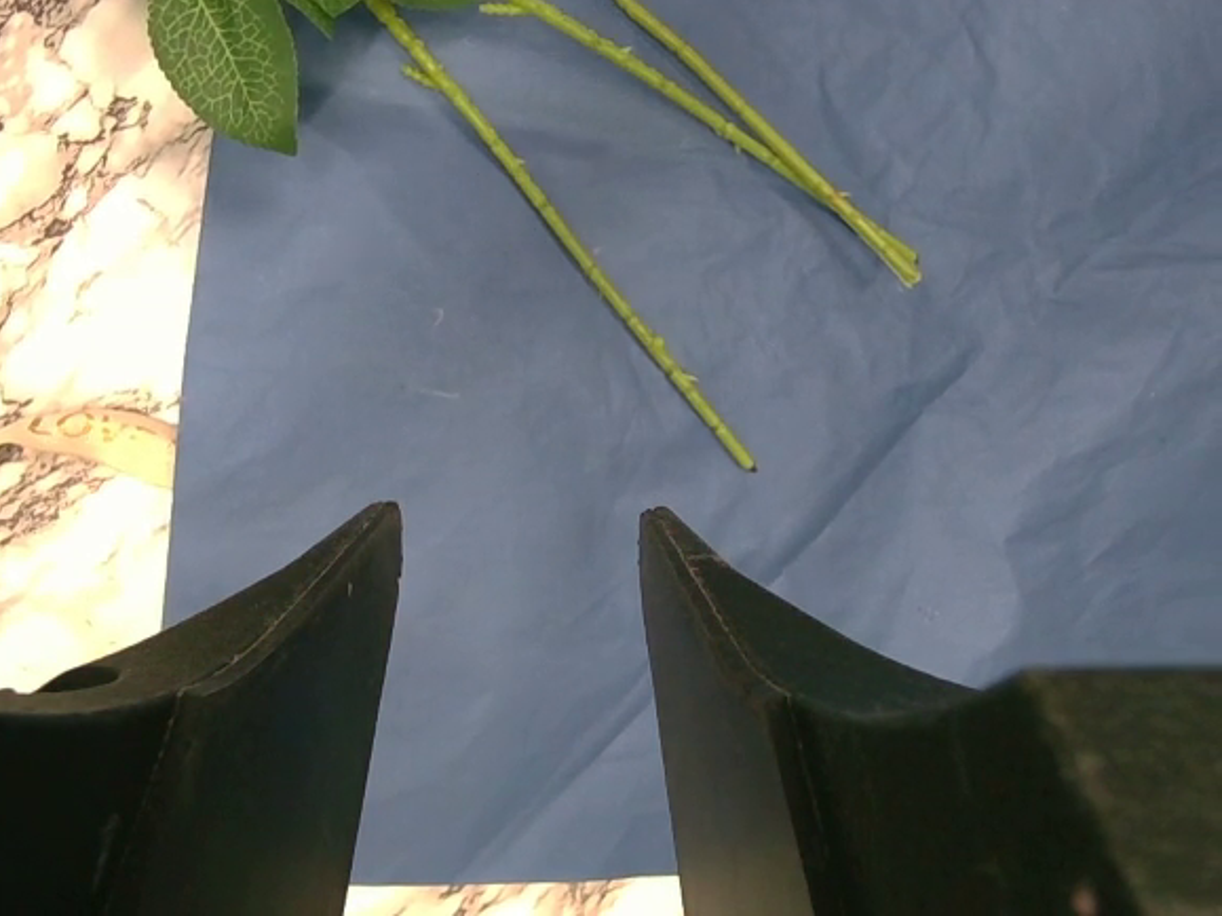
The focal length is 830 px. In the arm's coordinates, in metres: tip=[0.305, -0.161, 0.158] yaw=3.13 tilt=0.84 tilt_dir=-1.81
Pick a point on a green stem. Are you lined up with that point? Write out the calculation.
Green stem: at (431, 72)
Going straight down, the gripper lands at: (438, 449)
Gap right in the picture: about -0.001 m
Gap up in the picture: about 0.125 m
Picture right, in the arm's axes = (cos(yaw), sin(yaw)) = (cos(3.13), sin(3.13)) = (-1.000, 0.012)
Picture up, in the arm's axes = (-sin(yaw), cos(yaw)) = (-0.012, -1.000)
Move = gap right * picture right + gap up * picture up = -0.001 * (-1.000, 0.012) + 0.125 * (-0.012, -1.000) = (-0.001, -0.125) m
New position = tip + move = (0.305, -0.161) + (-0.001, -0.125) = (0.304, -0.286) m
Length of the move = sqrt((-0.001)^2 + (-0.125)^2) = 0.125 m
Lined up (within 0.02 m)? 0.125 >= 0.02, so no
